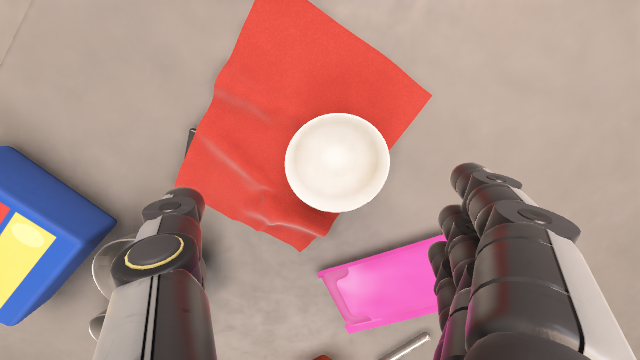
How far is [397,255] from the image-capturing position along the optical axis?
353mm

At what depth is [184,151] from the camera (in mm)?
300

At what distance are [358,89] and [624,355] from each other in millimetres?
266

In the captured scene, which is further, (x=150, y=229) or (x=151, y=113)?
(x=151, y=113)

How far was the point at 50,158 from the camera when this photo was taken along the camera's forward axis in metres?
0.306

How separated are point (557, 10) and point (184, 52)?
0.399 metres

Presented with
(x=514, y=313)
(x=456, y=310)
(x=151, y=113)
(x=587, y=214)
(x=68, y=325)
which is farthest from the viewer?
(x=68, y=325)

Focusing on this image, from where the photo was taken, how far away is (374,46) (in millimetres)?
251

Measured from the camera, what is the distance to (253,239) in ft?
1.158

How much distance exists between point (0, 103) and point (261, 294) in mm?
428

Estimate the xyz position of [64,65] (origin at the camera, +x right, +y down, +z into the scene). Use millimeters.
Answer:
(-293, -131, 263)

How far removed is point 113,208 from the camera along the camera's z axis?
335mm

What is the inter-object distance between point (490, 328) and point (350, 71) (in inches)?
10.36

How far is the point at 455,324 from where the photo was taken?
8.0 cm

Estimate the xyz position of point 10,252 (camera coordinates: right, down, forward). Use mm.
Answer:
(-396, 93, 293)

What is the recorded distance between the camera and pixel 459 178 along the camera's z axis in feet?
0.442

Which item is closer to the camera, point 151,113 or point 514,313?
point 514,313

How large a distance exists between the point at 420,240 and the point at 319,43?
303 millimetres

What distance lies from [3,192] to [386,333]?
58.7cm

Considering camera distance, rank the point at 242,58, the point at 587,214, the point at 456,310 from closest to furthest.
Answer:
1. the point at 456,310
2. the point at 242,58
3. the point at 587,214

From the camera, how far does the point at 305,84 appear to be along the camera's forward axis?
0.266 m

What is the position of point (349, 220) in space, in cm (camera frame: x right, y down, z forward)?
(4.4, 6.0, 33.8)
